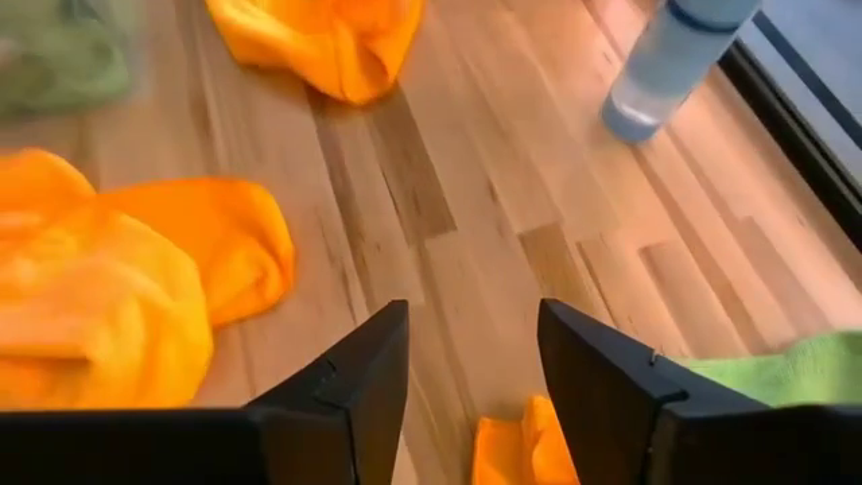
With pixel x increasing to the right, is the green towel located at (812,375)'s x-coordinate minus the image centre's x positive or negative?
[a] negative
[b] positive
[b] positive
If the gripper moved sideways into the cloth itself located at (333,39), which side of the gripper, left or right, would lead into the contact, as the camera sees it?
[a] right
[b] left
[b] left
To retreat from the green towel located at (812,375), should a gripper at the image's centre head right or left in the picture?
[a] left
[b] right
[a] left
